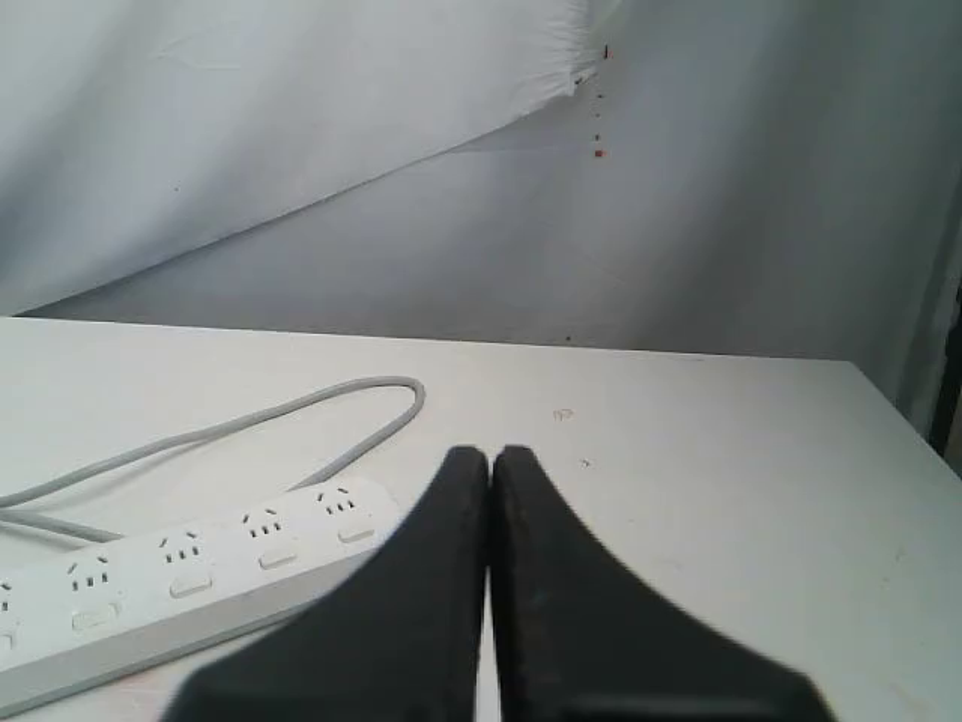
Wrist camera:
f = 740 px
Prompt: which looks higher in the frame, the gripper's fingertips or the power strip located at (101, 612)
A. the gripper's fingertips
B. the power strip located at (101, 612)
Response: A

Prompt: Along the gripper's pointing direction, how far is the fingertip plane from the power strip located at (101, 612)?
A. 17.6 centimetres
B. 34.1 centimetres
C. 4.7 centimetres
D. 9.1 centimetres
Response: A

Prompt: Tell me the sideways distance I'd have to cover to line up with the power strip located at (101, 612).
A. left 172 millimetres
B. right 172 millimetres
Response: A

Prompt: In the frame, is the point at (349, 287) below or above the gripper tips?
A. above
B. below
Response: A

